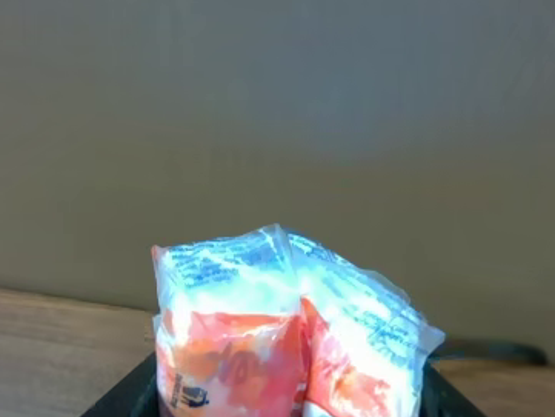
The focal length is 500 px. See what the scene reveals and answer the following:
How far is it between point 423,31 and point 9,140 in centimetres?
21.9

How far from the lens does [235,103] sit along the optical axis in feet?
0.723

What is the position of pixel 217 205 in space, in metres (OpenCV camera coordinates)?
(-0.031, -0.002, 0.263)

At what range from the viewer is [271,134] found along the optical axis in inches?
8.93

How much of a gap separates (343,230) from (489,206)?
0.070 meters

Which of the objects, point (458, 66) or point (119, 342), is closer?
point (458, 66)

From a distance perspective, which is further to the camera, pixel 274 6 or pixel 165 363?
pixel 274 6

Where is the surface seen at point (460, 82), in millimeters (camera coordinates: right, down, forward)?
(71, -49, 190)

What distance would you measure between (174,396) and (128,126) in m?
0.190

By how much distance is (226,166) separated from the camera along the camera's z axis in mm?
245

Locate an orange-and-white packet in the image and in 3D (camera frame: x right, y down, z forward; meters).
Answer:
[285, 340], at (0.001, 0.020, 0.076)

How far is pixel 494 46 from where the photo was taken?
0.585ft

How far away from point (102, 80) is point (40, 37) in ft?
0.105

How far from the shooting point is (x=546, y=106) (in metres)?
0.188

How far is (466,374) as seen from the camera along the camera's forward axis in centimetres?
27.5

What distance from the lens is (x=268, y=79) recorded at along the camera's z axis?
0.685 ft

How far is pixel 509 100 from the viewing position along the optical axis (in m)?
0.190
